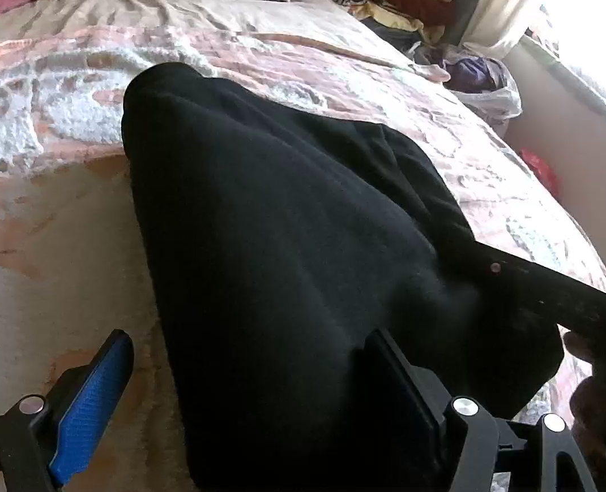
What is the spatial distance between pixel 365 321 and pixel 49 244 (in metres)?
0.160

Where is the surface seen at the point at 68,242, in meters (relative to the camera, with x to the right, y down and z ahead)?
(-0.122, -0.002, 0.154)

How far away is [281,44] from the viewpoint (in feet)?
1.494

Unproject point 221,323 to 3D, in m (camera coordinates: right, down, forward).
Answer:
(-0.025, 0.025, 0.106)

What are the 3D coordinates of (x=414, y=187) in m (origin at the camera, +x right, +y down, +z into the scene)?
(0.070, -0.036, 0.207)

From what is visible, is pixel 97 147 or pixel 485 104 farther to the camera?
pixel 485 104

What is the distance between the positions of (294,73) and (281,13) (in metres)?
0.370

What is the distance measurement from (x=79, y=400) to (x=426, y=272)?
0.141m

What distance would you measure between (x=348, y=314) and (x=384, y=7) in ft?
5.434

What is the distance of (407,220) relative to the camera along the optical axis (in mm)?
173

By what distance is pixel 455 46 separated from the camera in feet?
4.394

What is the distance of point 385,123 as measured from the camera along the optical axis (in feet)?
1.158

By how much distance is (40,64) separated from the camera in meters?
0.247

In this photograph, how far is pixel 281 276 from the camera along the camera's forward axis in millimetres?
116

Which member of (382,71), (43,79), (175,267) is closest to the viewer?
(175,267)

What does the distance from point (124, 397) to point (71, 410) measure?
0.220 ft

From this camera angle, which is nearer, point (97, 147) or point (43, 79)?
point (97, 147)

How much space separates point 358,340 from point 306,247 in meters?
0.039

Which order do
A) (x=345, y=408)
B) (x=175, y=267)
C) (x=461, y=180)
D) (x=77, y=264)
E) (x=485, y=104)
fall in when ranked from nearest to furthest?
(x=345, y=408) → (x=175, y=267) → (x=77, y=264) → (x=461, y=180) → (x=485, y=104)

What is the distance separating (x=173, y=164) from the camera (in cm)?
13.7

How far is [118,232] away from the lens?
16.9 centimetres

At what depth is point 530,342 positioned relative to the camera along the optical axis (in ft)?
0.423
